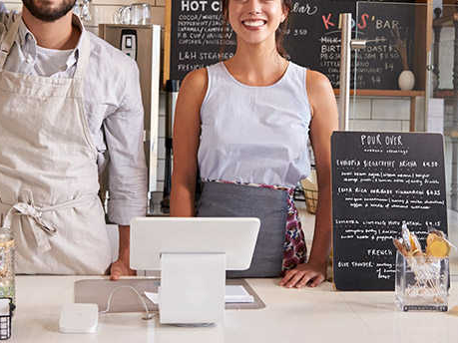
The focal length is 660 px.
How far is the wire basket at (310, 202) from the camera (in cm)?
287.9
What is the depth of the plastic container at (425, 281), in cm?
140.2
